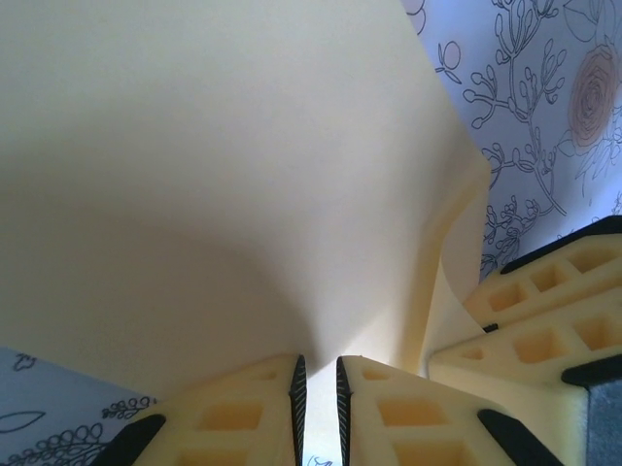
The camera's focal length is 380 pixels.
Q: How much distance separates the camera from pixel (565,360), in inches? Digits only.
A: 3.1
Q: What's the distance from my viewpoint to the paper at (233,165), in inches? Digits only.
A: 2.9
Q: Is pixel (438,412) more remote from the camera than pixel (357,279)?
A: Nope
